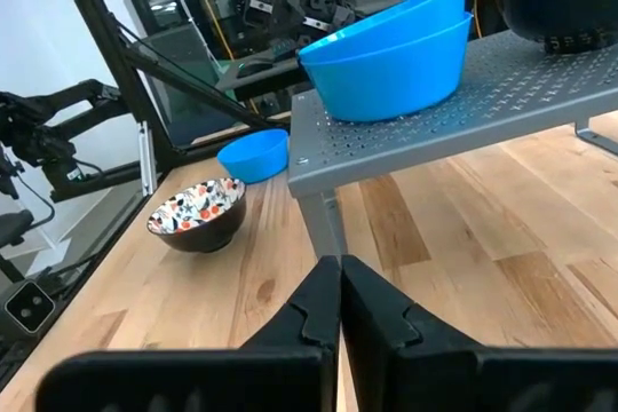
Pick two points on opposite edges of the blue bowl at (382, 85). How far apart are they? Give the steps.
Real size ≈ 9.7 cm
Edge pixels: (321, 99), (463, 54)
Size in pixels = √((463 - 321)² + (99 - 54)²) = 149 px
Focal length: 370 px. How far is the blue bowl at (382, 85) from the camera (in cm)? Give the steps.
Depth = focal length × real size / size in pixels = 370 × 9.7 / 149 = 24.1 cm
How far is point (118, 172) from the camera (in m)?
0.795
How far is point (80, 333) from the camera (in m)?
0.380
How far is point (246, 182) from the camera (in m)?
0.583
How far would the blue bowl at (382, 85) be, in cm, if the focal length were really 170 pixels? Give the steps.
Depth = focal length × real size / size in pixels = 170 × 9.7 / 149 = 11.1 cm
